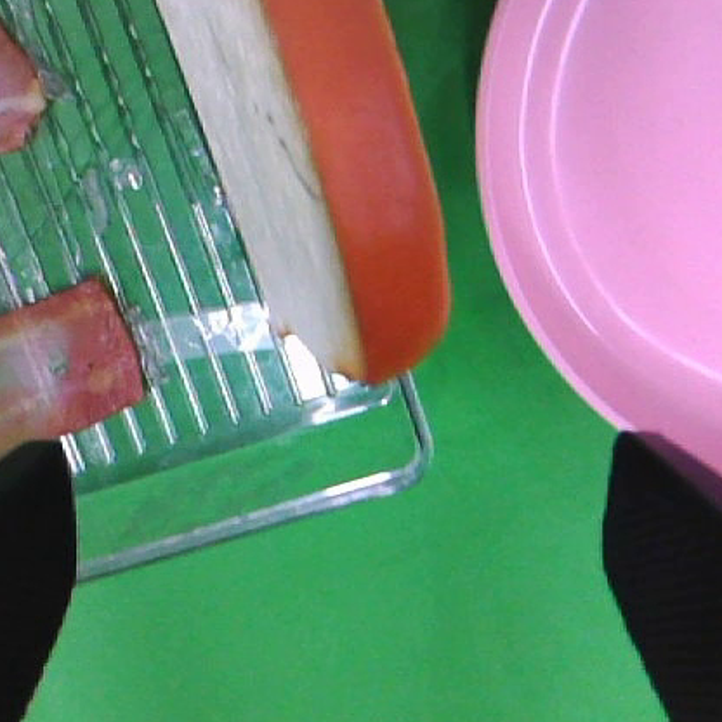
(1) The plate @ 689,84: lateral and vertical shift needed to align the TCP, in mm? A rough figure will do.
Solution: 103 mm right and 35 mm up
